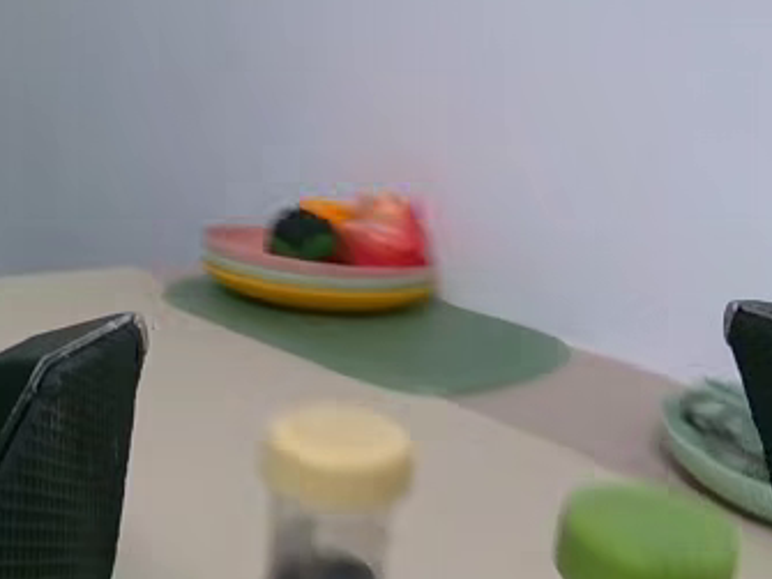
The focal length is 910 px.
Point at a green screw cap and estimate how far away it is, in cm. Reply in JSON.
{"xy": [646, 550], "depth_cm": 16.6}
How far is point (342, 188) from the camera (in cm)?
86.4
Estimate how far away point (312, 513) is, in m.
0.191
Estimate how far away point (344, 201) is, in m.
0.863
